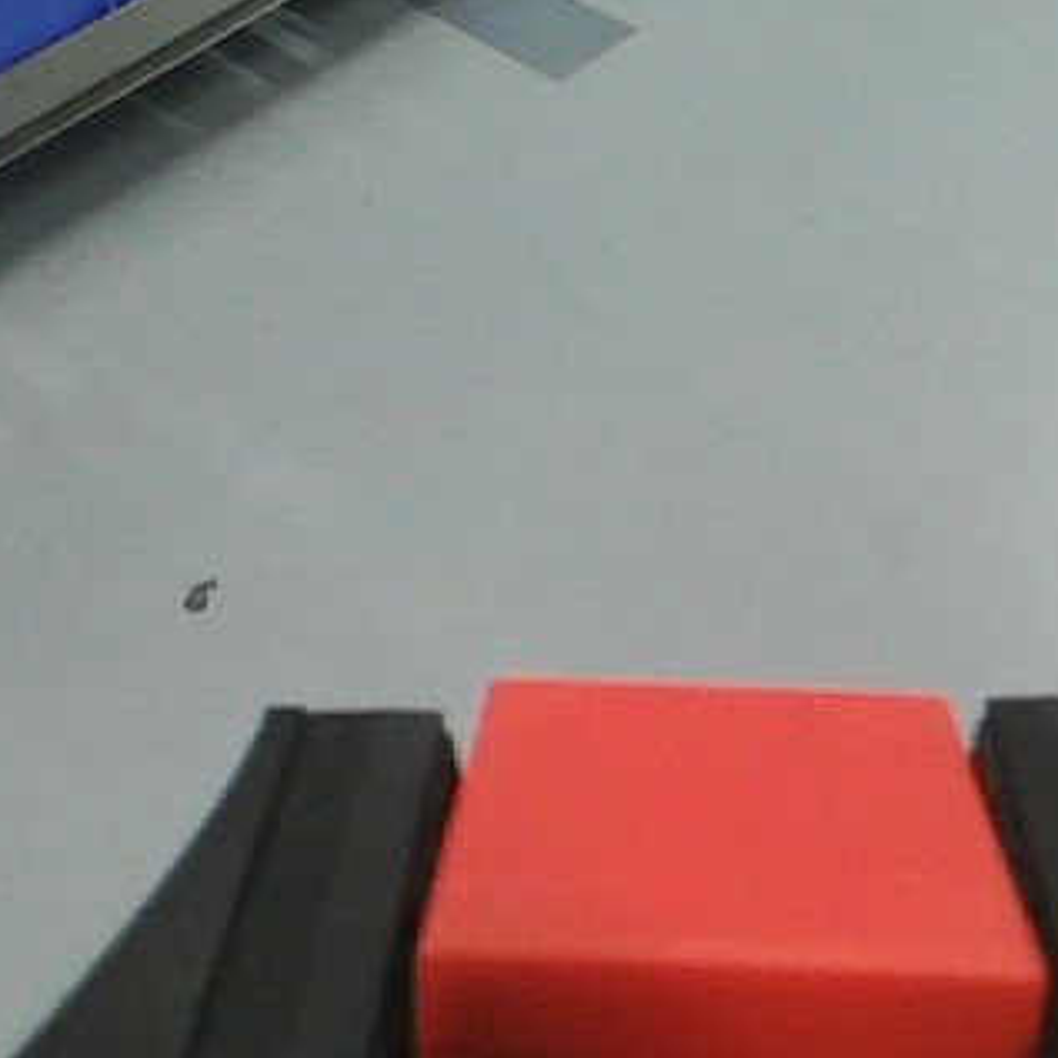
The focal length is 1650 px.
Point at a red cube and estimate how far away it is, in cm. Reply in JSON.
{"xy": [732, 972], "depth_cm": 9.6}
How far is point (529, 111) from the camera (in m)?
1.94
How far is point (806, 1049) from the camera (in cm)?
9.8
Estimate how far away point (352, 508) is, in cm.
151.7
